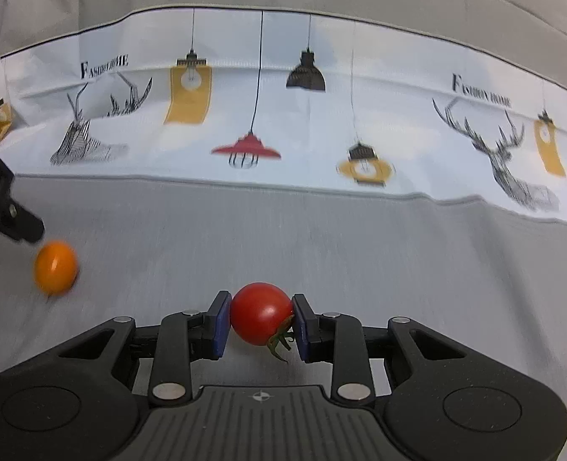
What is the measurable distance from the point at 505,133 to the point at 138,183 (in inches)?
21.46

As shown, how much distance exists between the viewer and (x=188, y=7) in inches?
13.36

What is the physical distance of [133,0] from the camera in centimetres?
32.6

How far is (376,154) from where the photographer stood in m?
0.36

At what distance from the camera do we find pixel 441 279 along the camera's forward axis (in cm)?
22.2

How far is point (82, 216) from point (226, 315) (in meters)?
0.22

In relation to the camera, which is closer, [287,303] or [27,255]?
[287,303]

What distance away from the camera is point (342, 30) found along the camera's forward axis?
0.39 metres

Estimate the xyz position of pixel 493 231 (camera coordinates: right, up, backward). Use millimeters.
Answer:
(210, -2, -263)

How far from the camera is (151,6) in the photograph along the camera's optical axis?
13.06 inches

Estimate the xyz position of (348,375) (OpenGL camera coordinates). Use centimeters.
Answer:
(1.5, -3.3, -6.5)

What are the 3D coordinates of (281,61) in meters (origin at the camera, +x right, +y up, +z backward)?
(0.000, 0.243, -0.407)

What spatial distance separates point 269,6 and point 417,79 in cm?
24.3

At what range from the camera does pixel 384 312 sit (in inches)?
7.81

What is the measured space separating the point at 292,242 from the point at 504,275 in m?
0.19

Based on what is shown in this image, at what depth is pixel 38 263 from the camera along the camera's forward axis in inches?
6.95

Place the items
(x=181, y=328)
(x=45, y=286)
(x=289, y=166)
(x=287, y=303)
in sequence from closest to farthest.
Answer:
(x=181, y=328)
(x=287, y=303)
(x=45, y=286)
(x=289, y=166)

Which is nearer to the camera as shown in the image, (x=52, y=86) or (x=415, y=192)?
(x=415, y=192)

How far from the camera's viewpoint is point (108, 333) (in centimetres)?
7.8

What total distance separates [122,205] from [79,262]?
0.261 feet

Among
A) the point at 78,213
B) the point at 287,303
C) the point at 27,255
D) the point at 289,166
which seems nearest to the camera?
the point at 287,303

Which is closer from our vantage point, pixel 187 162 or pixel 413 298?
pixel 413 298

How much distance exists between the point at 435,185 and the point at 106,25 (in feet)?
1.66
